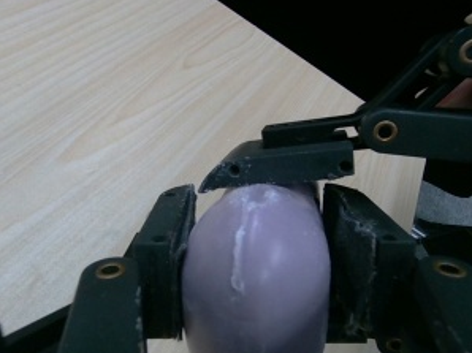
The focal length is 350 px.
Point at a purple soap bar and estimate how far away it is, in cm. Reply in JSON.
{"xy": [257, 261], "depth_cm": 6.6}
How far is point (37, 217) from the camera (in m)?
0.206
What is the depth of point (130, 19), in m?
0.335
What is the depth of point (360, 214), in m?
0.082
